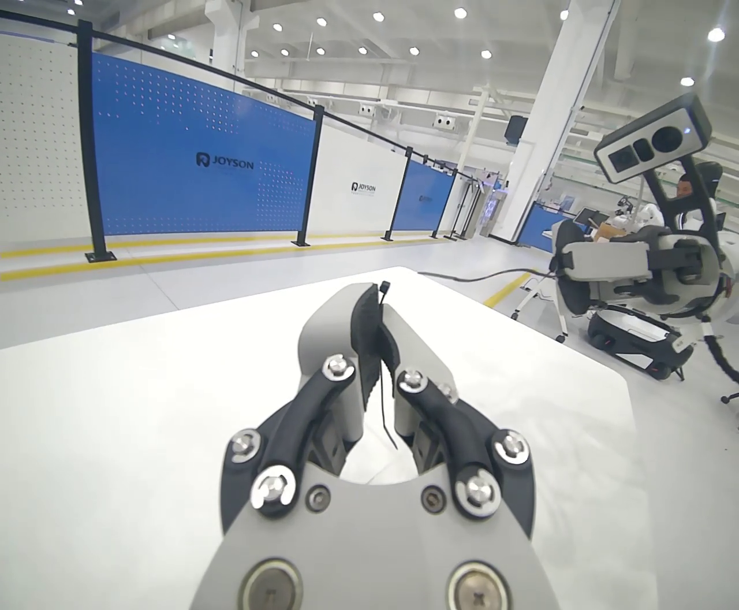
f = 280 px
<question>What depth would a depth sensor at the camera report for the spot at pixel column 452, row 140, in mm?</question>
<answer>5104</answer>
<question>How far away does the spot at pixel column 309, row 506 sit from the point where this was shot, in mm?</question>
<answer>58</answer>
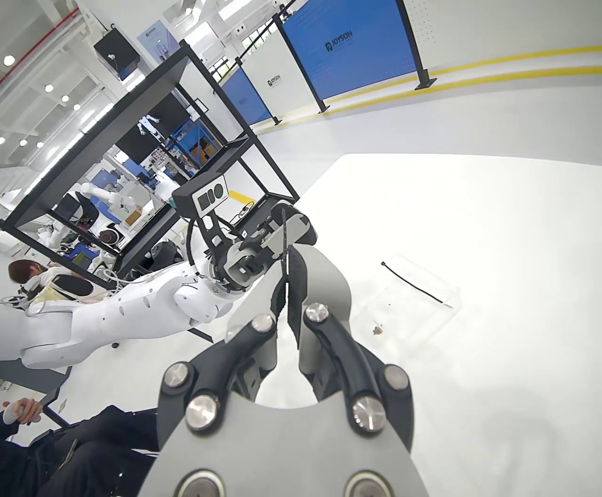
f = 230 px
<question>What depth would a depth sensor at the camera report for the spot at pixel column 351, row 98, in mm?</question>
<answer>2854</answer>
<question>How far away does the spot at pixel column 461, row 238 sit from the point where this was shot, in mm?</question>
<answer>315</answer>
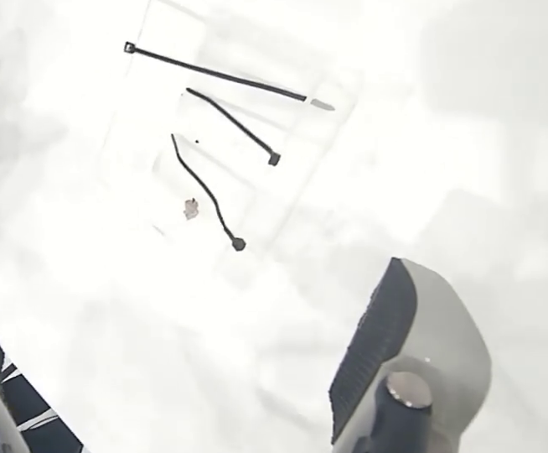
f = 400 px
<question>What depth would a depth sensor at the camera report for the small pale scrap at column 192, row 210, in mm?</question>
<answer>235</answer>
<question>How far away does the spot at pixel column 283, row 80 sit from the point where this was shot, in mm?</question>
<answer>201</answer>
